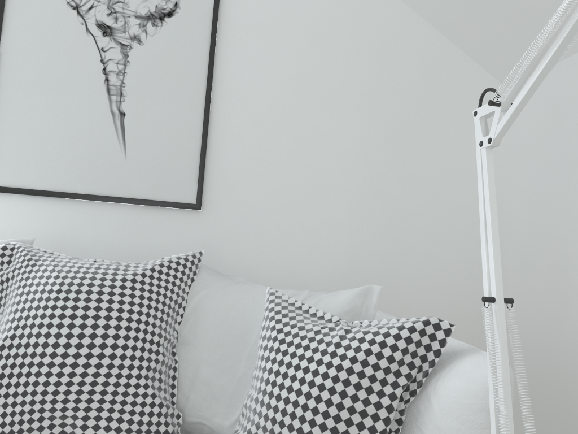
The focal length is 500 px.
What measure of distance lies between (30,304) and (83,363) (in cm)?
21

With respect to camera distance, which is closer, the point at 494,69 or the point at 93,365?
the point at 93,365

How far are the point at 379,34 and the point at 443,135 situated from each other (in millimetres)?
453

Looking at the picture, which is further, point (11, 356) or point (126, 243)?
point (126, 243)

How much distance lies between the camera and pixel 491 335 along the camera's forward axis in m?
0.52

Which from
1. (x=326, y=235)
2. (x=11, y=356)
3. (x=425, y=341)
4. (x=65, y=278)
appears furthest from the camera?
(x=326, y=235)

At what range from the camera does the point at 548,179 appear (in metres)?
1.69

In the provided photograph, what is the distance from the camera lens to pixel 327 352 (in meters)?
0.95

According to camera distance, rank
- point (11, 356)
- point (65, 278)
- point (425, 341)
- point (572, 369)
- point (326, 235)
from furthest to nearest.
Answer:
point (326, 235), point (572, 369), point (65, 278), point (11, 356), point (425, 341)

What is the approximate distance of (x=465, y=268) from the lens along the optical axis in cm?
191

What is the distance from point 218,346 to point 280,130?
0.87 metres

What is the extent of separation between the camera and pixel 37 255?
1303mm

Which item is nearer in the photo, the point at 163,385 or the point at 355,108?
the point at 163,385

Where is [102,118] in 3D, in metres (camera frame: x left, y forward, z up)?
(0.63, 1.70, 0.33)

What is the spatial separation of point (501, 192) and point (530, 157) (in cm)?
19

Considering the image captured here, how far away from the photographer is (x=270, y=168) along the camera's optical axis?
1800 millimetres

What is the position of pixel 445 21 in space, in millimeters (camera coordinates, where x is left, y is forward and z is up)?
(-583, 1871, 731)

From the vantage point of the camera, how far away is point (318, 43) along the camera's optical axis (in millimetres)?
1857

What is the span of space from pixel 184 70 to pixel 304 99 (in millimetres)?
439

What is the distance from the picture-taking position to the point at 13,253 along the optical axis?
131 cm

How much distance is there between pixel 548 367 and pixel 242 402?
1046mm

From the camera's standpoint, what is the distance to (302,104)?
1834mm

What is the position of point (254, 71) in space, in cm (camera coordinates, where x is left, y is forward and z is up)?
(13, 181, 53)
